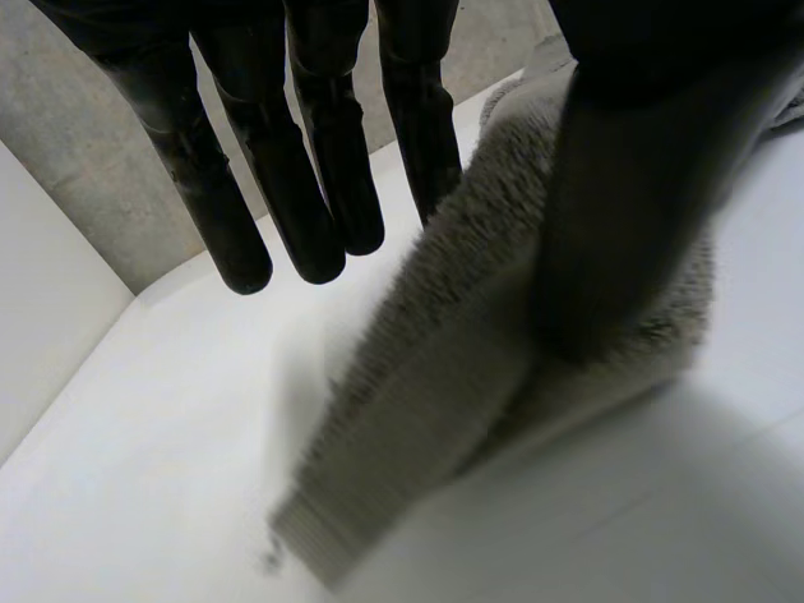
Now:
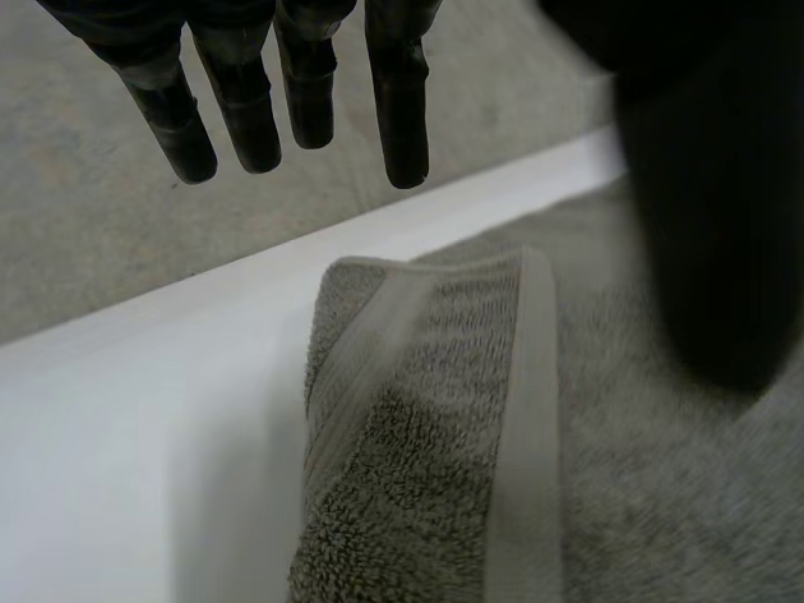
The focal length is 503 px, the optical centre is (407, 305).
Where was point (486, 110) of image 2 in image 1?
out of view
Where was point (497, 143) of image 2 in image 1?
out of view
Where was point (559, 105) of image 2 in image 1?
out of view
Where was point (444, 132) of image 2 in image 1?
out of view
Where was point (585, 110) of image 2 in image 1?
out of view
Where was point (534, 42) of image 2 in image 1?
out of view
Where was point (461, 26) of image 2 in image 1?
out of view
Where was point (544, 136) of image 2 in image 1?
out of view
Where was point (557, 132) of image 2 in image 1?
out of view
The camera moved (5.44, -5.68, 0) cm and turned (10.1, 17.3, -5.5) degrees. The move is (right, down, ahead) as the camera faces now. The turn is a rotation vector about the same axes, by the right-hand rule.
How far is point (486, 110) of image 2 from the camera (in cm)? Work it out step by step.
Match in image 1: out of view, so can't triangulate
Estimated depth: about 69.1 cm
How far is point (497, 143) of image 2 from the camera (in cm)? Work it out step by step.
Match in image 1: out of view, so can't triangulate
Estimated depth: about 71.1 cm
